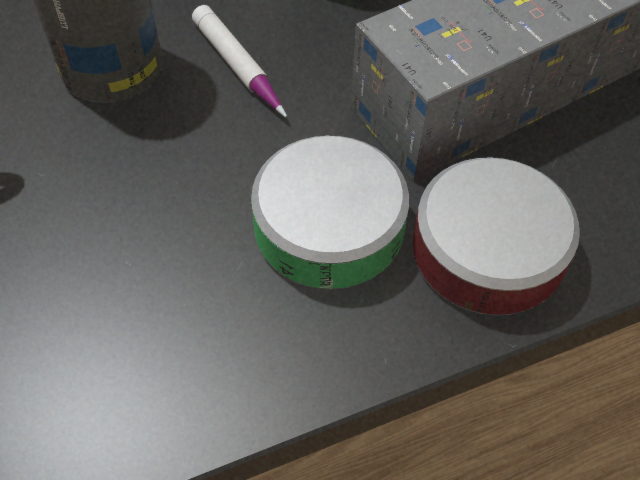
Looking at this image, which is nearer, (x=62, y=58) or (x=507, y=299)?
(x=507, y=299)

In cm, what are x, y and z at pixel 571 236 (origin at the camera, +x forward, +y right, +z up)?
(41.4, 13.0, 0.2)

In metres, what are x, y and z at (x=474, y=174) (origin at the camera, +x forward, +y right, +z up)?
(0.436, 0.084, 0.036)

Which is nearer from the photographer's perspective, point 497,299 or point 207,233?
point 497,299

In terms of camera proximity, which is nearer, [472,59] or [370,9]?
[472,59]

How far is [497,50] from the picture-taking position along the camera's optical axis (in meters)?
0.439

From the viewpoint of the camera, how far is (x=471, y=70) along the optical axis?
0.430 m

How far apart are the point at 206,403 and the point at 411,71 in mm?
204

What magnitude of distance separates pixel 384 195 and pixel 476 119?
0.079 metres

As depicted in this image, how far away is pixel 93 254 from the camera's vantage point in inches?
17.58

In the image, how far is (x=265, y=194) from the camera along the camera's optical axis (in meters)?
0.427

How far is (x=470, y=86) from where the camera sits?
43.0cm

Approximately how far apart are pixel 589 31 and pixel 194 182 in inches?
9.58

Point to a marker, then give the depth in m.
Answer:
[235, 56], 0.513 m

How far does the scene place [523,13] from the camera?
0.456 metres

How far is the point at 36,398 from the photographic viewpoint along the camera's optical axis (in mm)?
400

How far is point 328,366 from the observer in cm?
41.1

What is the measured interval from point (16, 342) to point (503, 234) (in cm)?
25.9
